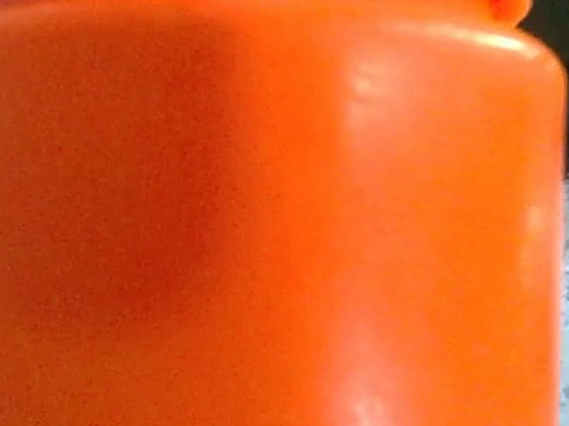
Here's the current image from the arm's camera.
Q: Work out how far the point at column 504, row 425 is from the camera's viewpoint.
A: 5 cm
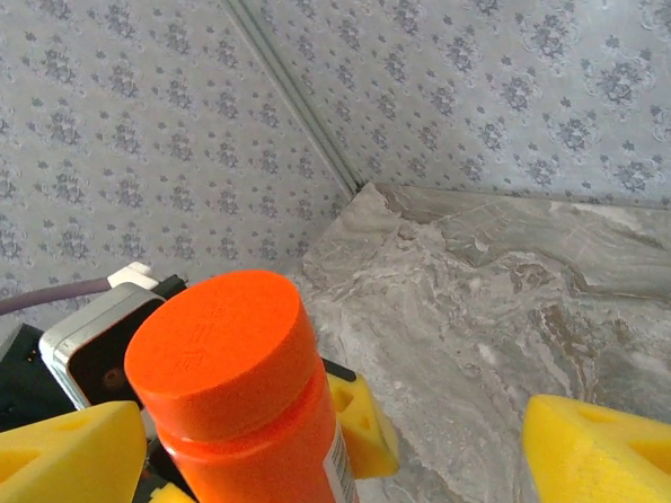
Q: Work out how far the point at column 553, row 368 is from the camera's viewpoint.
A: 46 cm
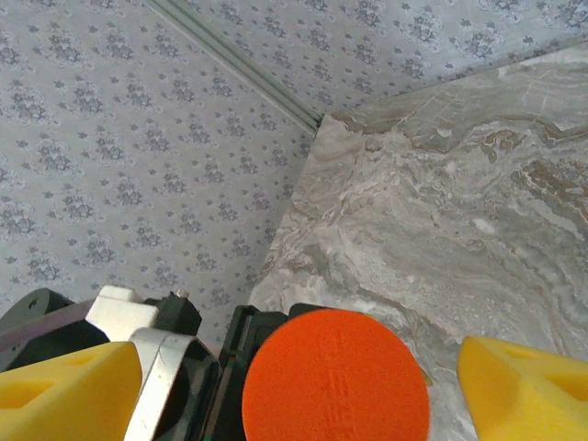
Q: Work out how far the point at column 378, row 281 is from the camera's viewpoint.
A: 52 cm
